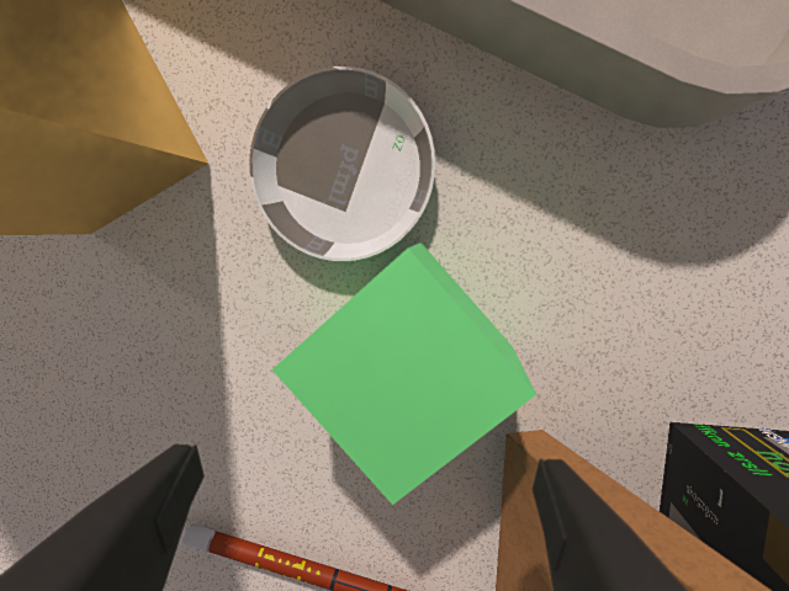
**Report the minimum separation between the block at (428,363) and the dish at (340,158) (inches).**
0.2 in

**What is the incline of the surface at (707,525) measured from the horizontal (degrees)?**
90 degrees

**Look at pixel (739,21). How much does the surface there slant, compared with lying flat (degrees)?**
0 degrees

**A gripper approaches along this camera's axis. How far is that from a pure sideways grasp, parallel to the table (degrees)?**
79 degrees

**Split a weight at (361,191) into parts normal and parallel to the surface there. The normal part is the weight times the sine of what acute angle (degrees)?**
90 degrees

